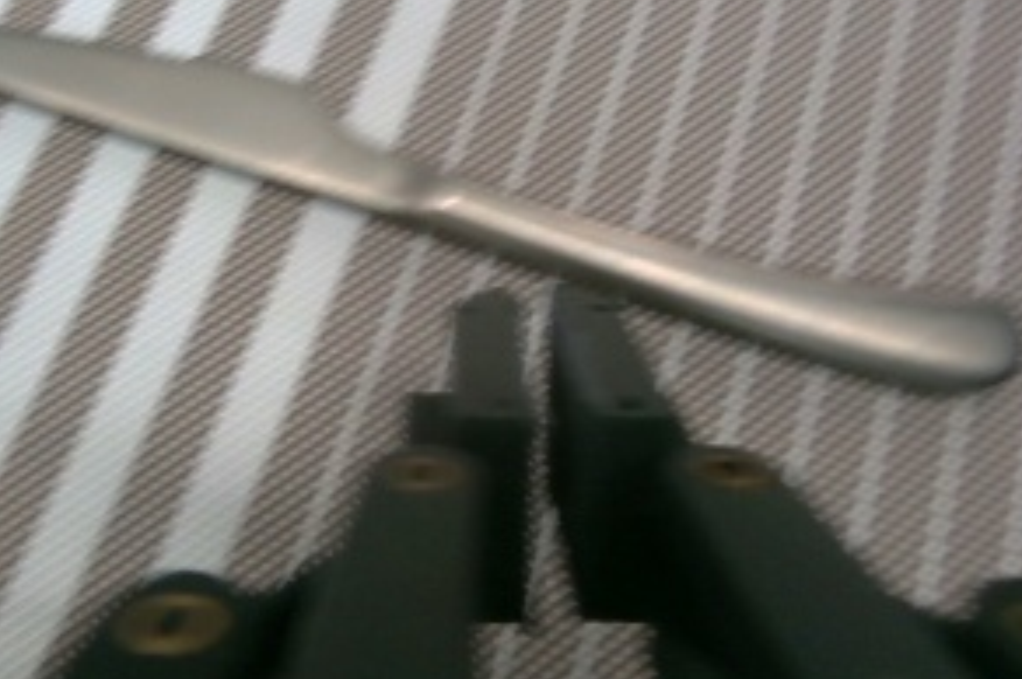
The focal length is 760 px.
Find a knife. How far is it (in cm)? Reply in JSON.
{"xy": [925, 341], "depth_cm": 13.1}
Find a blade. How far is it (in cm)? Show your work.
Position in the image: (218, 113)
Edge pixels: (122, 131), (144, 57)
Apparent size = √((144 − 122)² + (131 − 57)²) = 77 px
Physical size ≈ 1.6 cm
Distance = focal length × physical size ÷ apparent size = 760 × 1.6 ÷ 77 = 15.8 cm
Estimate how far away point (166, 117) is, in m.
0.149
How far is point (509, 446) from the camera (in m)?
0.075
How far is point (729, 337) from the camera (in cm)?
13.7
